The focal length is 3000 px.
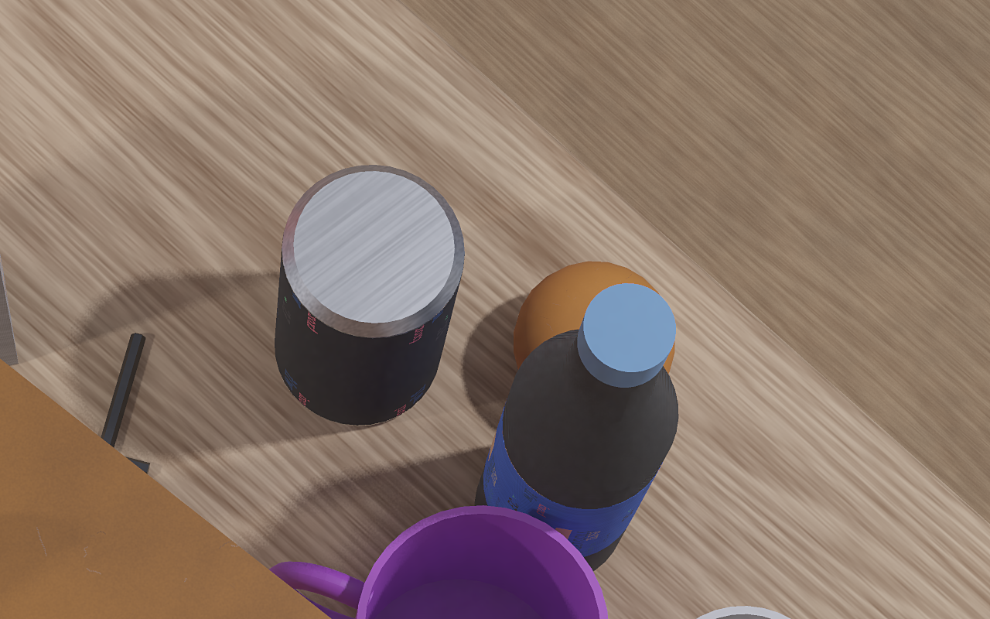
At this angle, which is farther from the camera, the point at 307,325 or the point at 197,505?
the point at 197,505

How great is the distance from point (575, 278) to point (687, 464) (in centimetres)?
9.3

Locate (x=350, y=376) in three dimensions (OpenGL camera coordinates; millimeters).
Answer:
(-54, -25, -1117)

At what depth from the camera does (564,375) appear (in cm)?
100.5

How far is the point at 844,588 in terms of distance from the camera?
118.0cm

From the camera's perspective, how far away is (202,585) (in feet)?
2.717

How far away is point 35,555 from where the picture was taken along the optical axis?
827 mm

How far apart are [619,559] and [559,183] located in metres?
0.158

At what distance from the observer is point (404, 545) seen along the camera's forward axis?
1.070 m

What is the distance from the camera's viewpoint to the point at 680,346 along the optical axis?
3.956ft

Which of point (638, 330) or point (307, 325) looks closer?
point (638, 330)

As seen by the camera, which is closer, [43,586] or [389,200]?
[43,586]

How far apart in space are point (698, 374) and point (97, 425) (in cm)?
24.0

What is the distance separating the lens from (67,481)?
83.4 cm

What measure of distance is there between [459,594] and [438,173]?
176mm

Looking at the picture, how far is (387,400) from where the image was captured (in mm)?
1151

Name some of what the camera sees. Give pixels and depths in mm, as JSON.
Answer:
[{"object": "hex key", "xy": [124, 394], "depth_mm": 1172}, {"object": "mug", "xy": [464, 572], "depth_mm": 1153}]

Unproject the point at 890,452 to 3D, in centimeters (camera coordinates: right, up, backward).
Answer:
(15.8, -5.7, -120.0)
